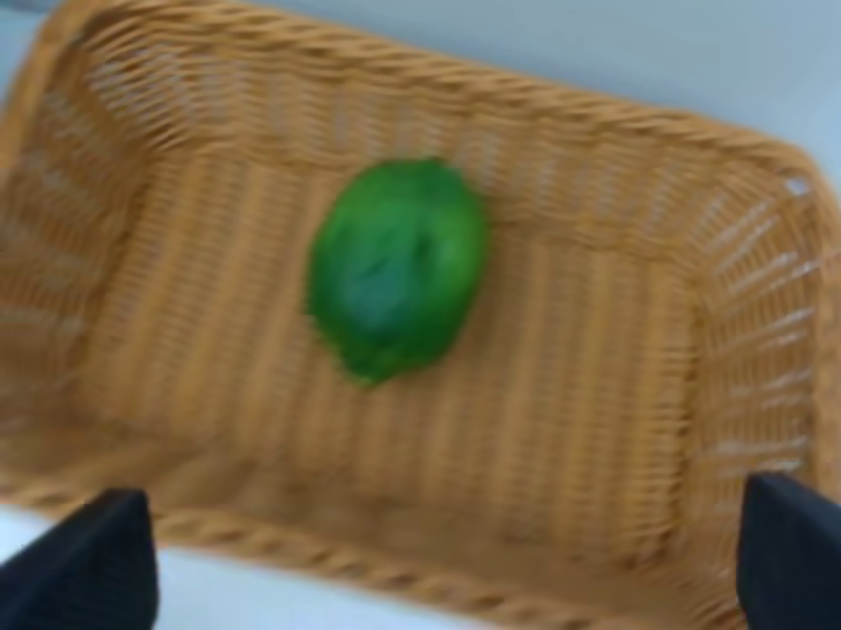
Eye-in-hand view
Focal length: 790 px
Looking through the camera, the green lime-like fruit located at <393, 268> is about two hundred sixty-one millimetres away.
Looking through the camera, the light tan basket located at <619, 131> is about two hundred ninety-eight millimetres away.
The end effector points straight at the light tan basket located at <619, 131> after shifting seventy-one millimetres to the right and twenty-six millimetres up.
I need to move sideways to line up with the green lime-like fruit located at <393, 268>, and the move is thirteen millimetres to the left.
